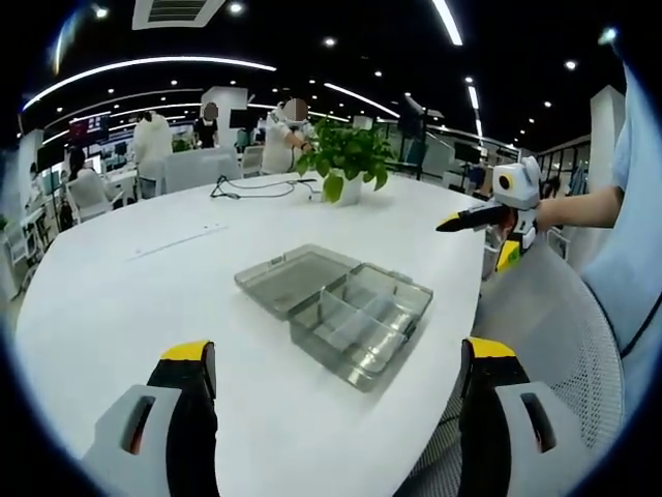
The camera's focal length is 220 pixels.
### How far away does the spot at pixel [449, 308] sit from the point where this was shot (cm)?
Estimated at 31.7 centimeters.

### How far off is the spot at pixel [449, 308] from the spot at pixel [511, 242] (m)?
My estimate is 0.147 meters.

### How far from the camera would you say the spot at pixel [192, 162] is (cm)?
Around 90.7 centimeters.

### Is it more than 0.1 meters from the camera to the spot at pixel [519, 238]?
Yes

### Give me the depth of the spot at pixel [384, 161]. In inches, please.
27.0 inches or so.

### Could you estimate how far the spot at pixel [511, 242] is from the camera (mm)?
242 millimeters or so.

